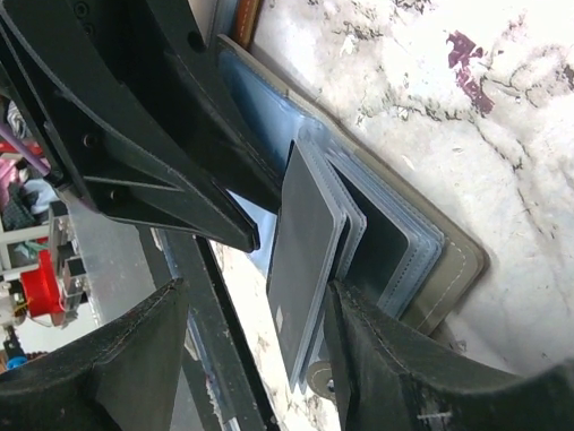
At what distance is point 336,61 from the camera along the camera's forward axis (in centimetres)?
16.9

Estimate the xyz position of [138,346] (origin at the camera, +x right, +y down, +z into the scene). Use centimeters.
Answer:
(-3.2, 2.8, 9.3)

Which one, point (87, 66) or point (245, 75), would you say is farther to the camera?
point (245, 75)

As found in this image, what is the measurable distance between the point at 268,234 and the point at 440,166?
0.098 meters

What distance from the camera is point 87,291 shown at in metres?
0.796

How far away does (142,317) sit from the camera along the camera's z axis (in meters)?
0.106

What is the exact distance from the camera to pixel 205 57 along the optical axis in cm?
18.7

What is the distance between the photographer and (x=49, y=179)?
204 millimetres

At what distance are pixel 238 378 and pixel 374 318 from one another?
0.235 m

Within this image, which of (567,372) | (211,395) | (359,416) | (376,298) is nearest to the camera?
(567,372)

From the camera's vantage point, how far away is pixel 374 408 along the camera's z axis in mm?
82

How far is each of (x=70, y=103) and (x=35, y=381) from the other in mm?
134

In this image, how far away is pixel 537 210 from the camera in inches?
4.65

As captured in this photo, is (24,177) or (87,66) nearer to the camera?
(87,66)

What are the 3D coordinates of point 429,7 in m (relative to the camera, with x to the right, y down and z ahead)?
(0.042, -0.061, 0.133)

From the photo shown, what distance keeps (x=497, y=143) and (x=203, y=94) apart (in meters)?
0.114

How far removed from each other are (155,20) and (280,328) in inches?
5.36

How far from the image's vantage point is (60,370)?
0.074 meters

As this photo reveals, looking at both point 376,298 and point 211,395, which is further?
point 211,395

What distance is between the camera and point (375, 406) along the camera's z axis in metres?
0.082

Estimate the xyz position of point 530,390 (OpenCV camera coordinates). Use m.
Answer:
(0.021, 0.015, 0.037)

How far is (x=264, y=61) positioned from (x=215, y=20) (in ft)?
0.111

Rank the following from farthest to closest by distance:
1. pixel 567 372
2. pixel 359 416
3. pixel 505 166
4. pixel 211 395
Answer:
pixel 211 395 > pixel 505 166 > pixel 359 416 > pixel 567 372
